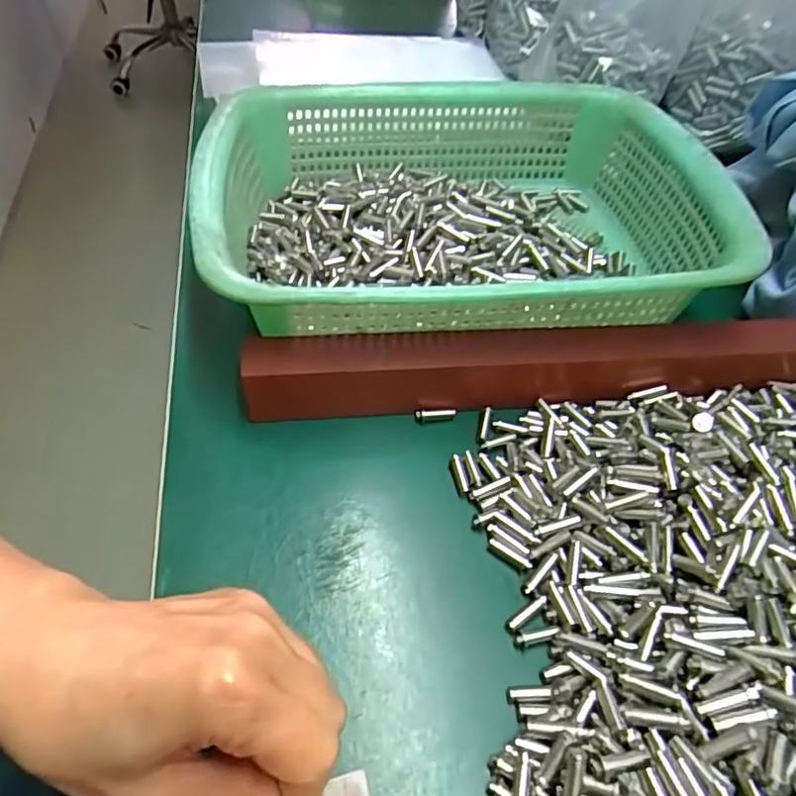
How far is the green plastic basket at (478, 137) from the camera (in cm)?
35.3
